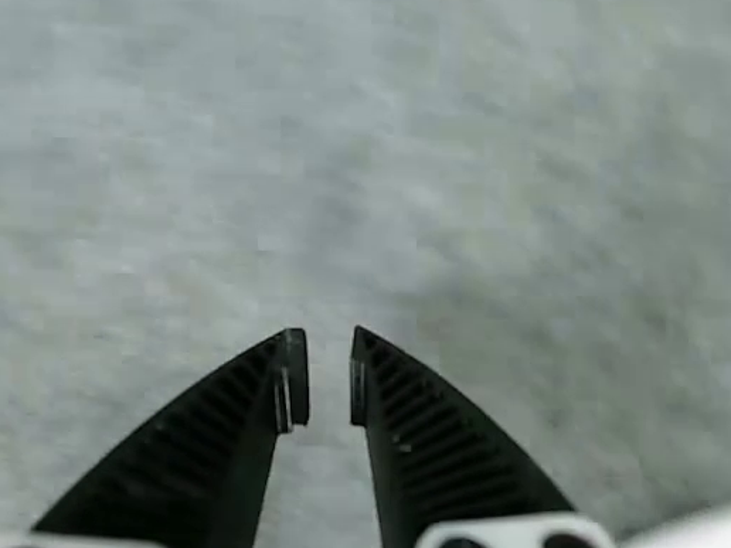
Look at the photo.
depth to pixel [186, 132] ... 6.7 in
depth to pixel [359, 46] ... 6.6 in
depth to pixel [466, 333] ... 7.6 in
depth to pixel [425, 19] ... 6.6 in
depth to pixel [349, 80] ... 6.7 in
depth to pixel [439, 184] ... 7.1 in
